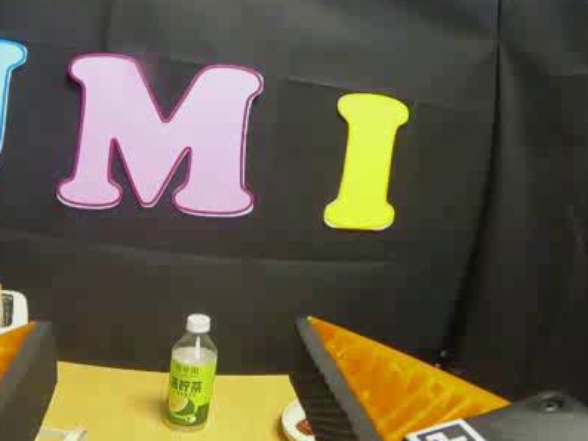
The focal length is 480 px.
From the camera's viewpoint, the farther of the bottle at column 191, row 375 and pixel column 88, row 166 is pixel column 88, row 166.
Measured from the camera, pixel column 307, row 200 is 940 millimetres away.
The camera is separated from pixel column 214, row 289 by 903 millimetres.
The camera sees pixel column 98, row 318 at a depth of 841 millimetres.
